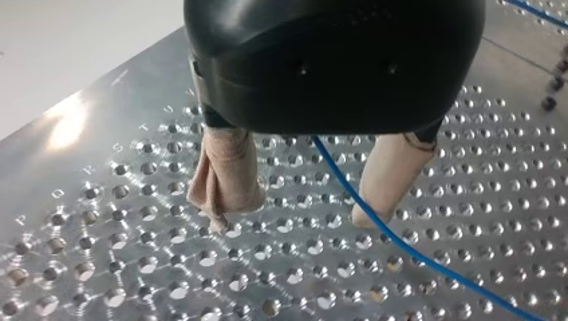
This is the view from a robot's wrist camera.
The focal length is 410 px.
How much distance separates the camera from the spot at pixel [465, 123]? Estimated at 11.5 in.
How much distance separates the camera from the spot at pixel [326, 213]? Estimated at 9.1 in.
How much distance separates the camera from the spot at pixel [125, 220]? Estimated at 8.3 in.
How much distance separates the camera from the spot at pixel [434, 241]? Estimated at 9.2 in.
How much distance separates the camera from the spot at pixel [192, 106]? Estimated at 10.3 in.
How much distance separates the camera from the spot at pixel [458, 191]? Estimated at 10.2 in.
